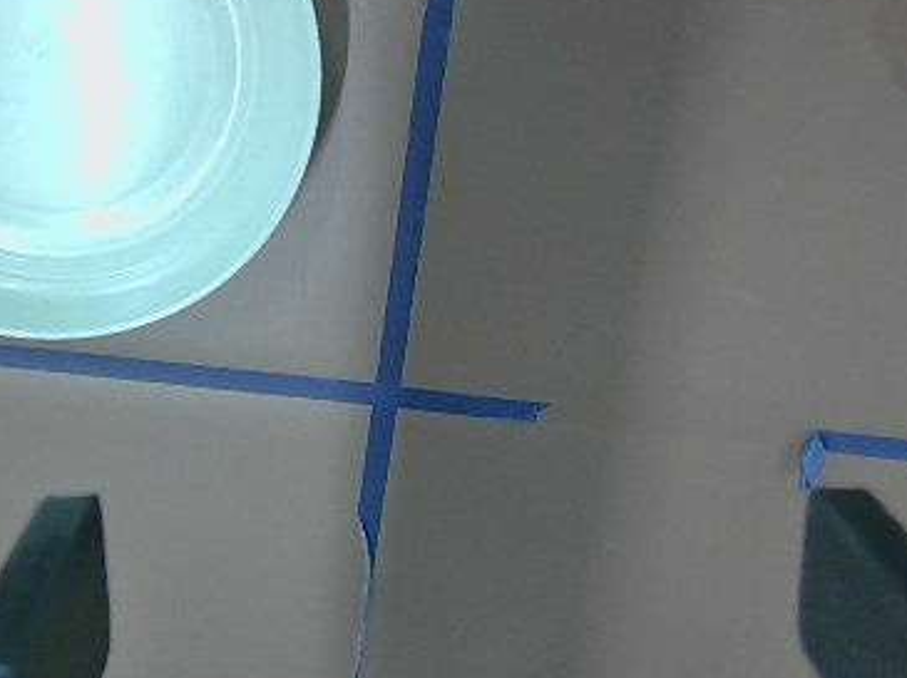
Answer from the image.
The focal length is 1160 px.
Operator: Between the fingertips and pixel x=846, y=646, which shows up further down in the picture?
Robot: In the picture, pixel x=846, y=646 appears further down.
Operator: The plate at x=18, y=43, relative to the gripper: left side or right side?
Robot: Easy: left.
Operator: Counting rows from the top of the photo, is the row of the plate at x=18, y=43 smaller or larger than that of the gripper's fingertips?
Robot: The row number is smaller for the plate at x=18, y=43.
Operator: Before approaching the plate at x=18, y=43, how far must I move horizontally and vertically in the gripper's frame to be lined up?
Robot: You'd move 13.5 cm left and 5.4 cm up.
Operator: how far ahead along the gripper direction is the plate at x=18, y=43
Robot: 24.7 cm or so.
